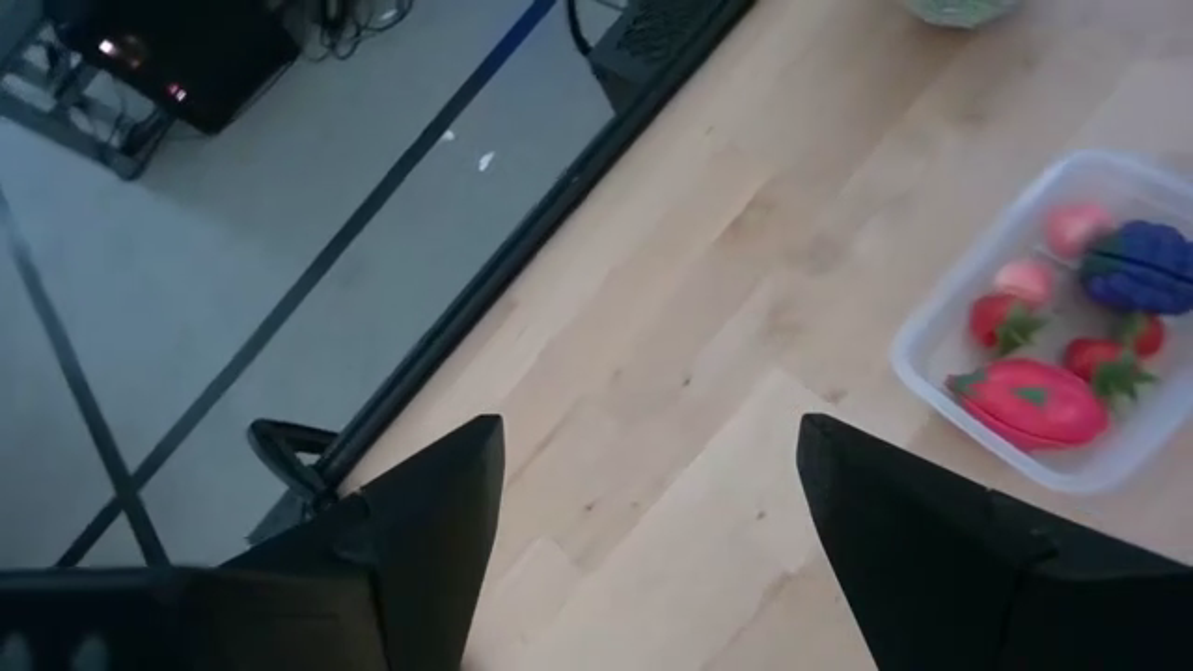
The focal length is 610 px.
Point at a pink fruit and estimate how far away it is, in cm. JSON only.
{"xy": [1078, 224], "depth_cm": 34.4}
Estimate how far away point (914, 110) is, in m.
0.423
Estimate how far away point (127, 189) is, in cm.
225.0
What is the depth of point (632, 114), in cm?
48.5
